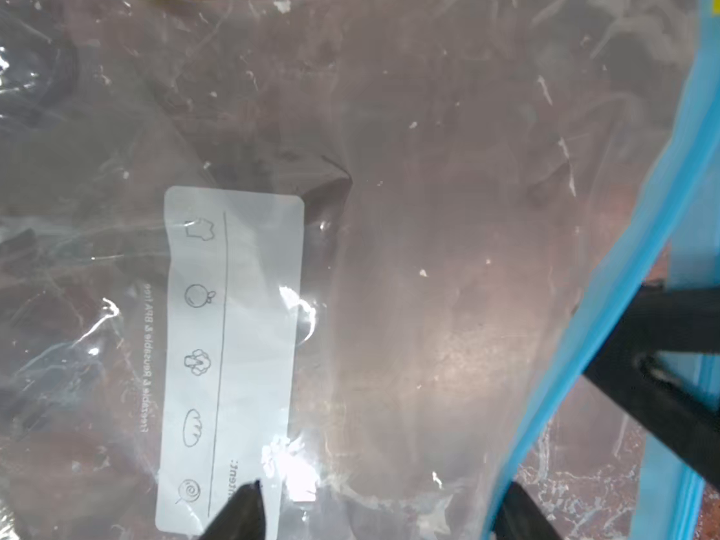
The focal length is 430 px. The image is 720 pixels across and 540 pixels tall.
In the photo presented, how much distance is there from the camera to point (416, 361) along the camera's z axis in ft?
0.640

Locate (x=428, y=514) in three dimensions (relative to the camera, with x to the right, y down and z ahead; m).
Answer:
(0.033, 0.109, 0.208)

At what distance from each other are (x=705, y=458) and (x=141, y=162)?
0.629ft

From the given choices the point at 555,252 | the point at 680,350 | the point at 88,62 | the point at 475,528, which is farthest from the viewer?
the point at 475,528

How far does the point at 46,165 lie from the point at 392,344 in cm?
15.2

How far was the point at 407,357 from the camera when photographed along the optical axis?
19.5cm

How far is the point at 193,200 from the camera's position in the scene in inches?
6.95

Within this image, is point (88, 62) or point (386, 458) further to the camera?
point (386, 458)

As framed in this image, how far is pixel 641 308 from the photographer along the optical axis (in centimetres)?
8.5

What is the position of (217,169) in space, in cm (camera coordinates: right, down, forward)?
(-5.6, -3.8, 17.5)

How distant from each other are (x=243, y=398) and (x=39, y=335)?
8.4 centimetres

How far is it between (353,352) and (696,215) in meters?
0.139

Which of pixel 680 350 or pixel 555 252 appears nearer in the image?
pixel 680 350

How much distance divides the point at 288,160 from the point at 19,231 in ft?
0.349

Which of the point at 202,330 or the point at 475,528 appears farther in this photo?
the point at 475,528

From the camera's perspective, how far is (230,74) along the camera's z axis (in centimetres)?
17.0

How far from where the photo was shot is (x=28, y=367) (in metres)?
0.183

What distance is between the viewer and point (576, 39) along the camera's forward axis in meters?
0.176

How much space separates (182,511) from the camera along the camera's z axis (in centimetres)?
19.9

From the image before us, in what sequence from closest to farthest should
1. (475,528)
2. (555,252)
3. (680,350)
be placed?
(680,350), (555,252), (475,528)

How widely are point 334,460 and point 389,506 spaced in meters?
0.035

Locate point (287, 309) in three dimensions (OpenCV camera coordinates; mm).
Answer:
(-30, 16, 187)

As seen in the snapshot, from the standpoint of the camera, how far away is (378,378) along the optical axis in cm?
19.5
